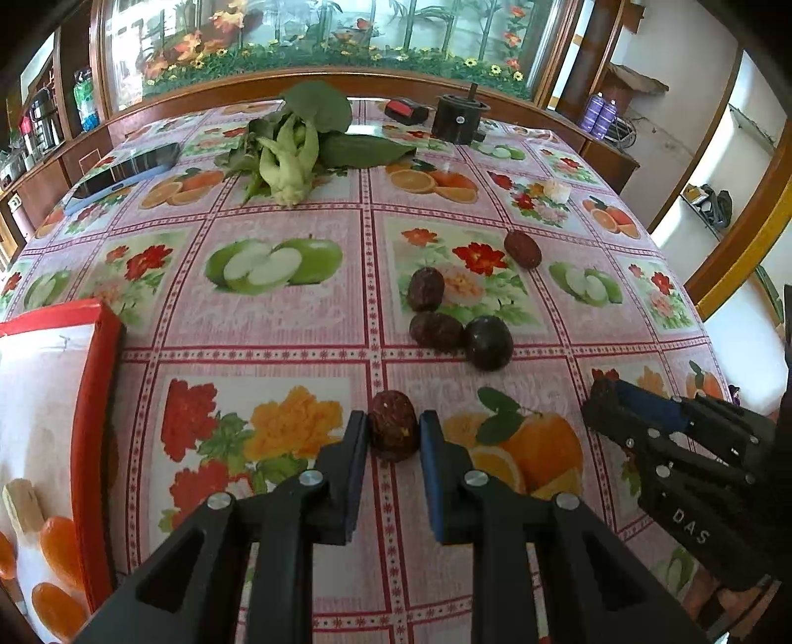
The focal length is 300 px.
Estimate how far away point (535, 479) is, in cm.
12.5
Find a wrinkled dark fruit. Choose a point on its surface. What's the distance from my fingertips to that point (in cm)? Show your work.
Where the fingertips would meet: at (391, 420), depth ≈ 13.1 cm
Wrinkled dark fruit: at (394, 431), depth ≈ 11.1 cm
Ahead = object depth - fingertip depth = 11.1 - 13.1 = -2.0 cm
Right of the fingertips ≈ 0.1 cm
Down from the fingertips ≈ -0.1 cm
Distance = √(ahead² + right² + down²) = √((-2.0)² + 0.1² + (-0.1)²) = 2.0 cm
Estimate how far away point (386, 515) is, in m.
0.11
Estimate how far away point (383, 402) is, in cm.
11.8
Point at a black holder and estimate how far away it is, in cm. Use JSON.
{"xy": [457, 119], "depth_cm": 29.6}
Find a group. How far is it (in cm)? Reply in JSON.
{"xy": [457, 327], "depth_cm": 14.3}
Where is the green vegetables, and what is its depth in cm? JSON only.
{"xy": [292, 154], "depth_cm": 18.5}
